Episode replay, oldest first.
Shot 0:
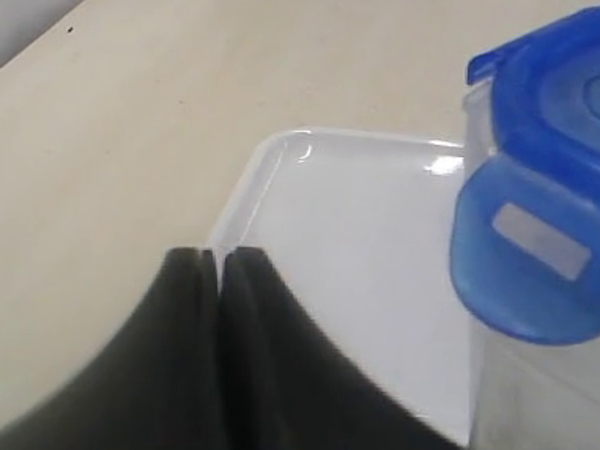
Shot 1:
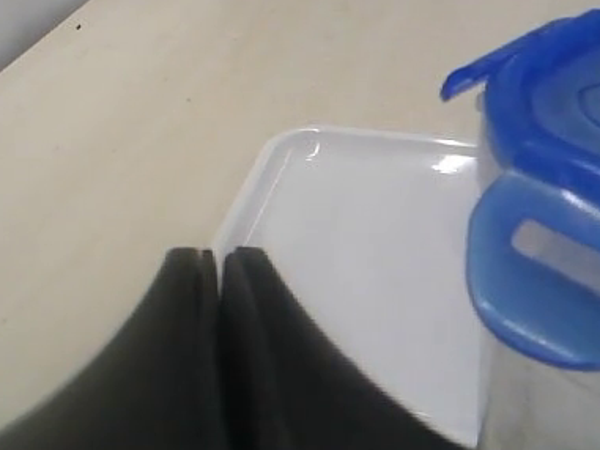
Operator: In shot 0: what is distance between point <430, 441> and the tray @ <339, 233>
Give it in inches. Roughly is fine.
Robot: 13 in
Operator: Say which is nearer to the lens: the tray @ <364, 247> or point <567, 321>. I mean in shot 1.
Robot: Point <567, 321>
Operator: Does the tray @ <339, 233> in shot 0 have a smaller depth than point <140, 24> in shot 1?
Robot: Yes
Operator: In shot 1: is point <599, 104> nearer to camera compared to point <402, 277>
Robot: Yes
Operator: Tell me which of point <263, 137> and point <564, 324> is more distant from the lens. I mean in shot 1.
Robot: Point <263, 137>
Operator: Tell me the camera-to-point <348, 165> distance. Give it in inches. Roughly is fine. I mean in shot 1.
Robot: 17 in
